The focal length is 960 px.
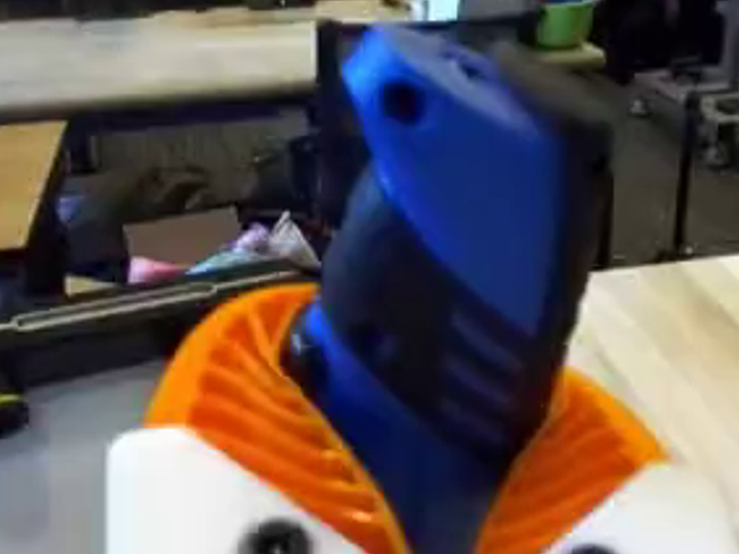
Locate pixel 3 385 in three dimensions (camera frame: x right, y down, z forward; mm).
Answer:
(-96, 29, 258)

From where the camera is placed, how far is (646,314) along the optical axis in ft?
2.960

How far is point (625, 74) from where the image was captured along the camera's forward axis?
4.715 meters

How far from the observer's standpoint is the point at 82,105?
7.200 ft

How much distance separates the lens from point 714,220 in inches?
140.79

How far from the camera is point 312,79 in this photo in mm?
2269

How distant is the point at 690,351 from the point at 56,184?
125.0 cm

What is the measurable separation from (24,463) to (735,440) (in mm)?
584

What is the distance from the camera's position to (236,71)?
2.367 metres

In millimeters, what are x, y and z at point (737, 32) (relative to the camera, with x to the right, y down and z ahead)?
(1577, -1048, 4017)

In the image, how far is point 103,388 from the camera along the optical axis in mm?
283

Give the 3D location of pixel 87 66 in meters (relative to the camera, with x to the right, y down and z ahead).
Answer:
(-0.709, -0.532, 2.488)

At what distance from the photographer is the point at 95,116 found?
2206 mm

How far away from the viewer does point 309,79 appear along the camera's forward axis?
2267 mm
